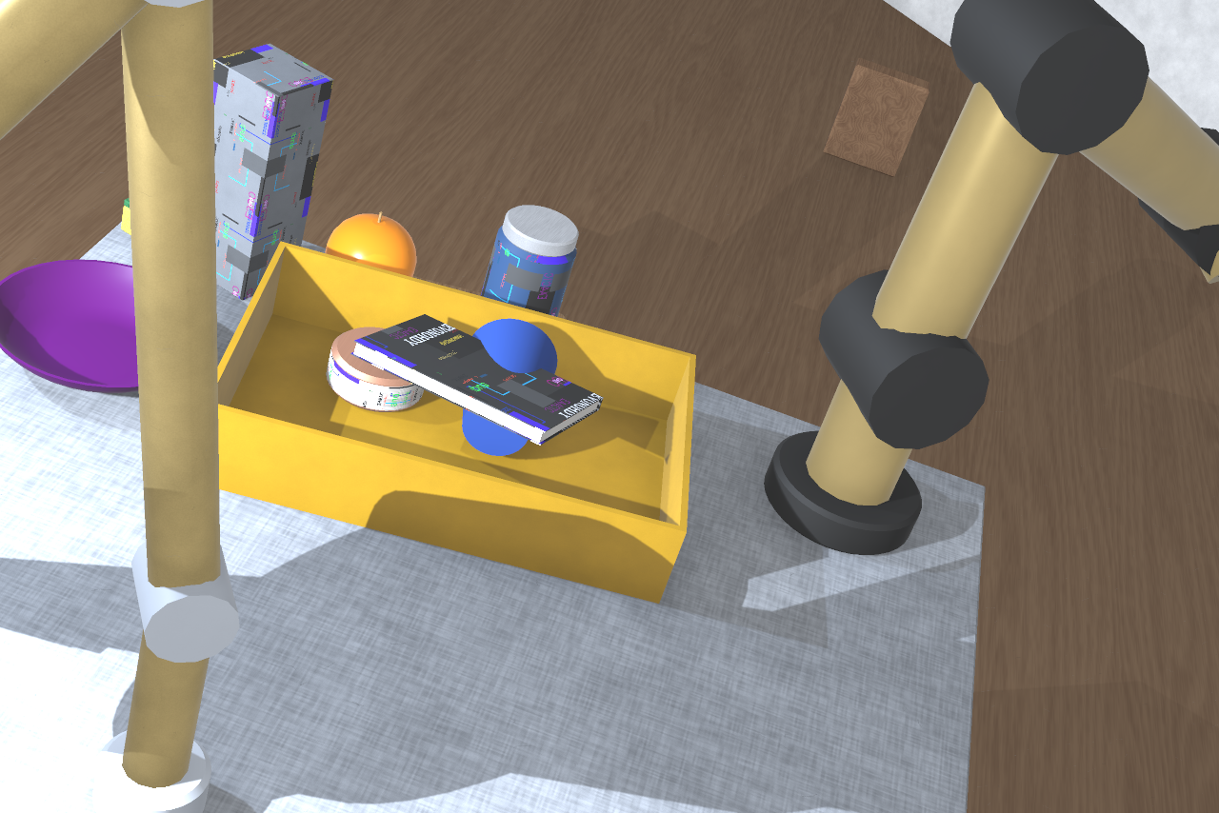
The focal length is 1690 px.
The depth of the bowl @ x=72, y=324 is 1.4 meters.
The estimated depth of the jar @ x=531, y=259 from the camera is 1.5 meters.
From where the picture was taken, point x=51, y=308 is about 1.4 meters away.
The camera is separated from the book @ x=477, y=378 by 1.4 meters.
